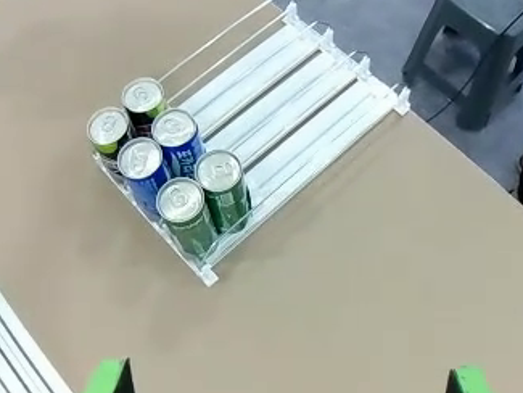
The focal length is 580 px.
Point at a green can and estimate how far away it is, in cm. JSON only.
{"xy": [218, 169], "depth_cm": 62.0}
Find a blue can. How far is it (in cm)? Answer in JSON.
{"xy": [174, 129], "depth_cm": 63.9}
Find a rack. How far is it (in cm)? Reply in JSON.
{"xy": [285, 100], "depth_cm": 81.0}
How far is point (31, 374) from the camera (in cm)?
80.8
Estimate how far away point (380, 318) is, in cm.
69.2
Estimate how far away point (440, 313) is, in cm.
69.1
